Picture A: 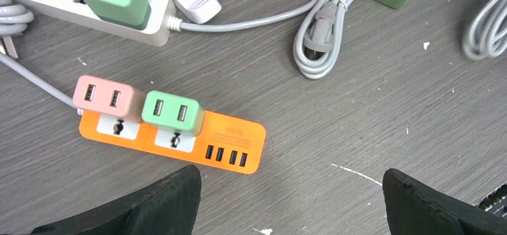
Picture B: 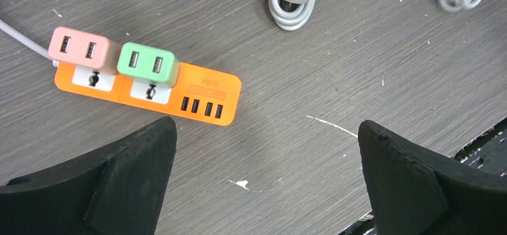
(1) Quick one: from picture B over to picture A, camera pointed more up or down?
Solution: up
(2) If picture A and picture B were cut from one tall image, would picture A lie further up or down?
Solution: up
